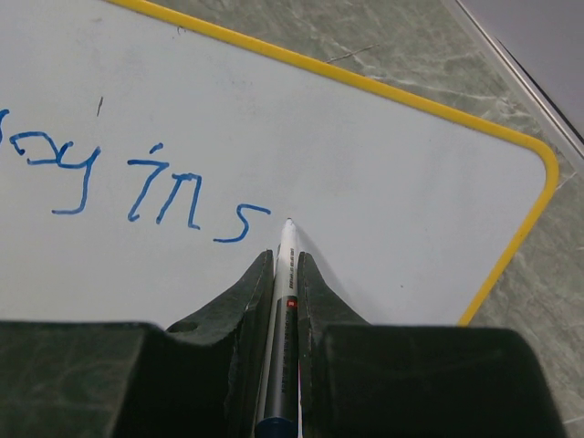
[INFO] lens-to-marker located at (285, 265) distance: 15 cm.
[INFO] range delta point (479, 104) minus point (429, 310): 20 cm.
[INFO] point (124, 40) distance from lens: 18 cm.
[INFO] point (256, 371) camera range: 9 cm.
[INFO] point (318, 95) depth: 19 cm.
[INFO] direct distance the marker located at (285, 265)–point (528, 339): 32 cm.
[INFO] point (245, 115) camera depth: 19 cm.
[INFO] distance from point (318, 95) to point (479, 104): 33 cm.
